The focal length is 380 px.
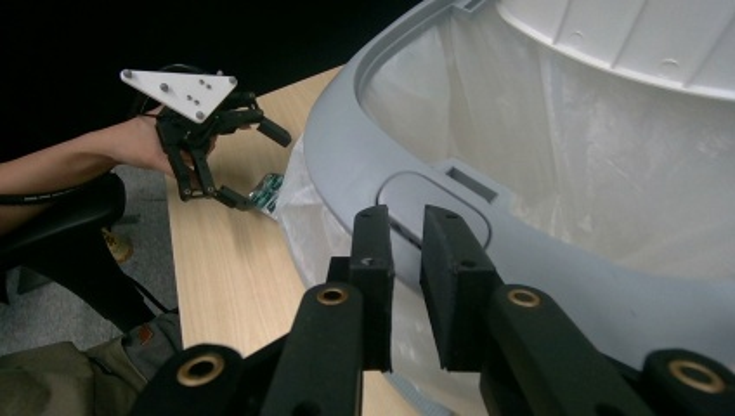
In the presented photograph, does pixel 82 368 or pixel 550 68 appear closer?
pixel 550 68

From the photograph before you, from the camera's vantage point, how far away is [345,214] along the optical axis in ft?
0.427

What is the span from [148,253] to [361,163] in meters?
1.342

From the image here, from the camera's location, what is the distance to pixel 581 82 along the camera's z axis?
21.2cm

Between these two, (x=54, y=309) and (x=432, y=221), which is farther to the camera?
(x=54, y=309)

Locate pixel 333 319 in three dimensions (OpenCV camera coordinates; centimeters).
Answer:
(-0.5, 1.8, 6.2)

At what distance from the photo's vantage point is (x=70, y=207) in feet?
1.446

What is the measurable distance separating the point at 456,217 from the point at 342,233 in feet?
0.177

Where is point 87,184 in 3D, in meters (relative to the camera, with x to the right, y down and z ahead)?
(-0.330, -0.027, 0.442)

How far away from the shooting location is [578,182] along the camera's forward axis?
233 millimetres

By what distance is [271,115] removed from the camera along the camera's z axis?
55.1 cm

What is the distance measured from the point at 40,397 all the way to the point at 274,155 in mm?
353

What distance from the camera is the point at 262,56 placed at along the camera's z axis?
27.34 inches

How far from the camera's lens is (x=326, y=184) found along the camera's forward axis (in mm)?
142

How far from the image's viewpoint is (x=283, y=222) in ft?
0.494

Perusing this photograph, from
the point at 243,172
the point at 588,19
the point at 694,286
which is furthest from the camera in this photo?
the point at 243,172

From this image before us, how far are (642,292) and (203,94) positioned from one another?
0.369 metres

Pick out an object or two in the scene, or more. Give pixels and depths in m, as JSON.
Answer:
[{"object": "thin translucent liner", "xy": [607, 163], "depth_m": 0.216}]
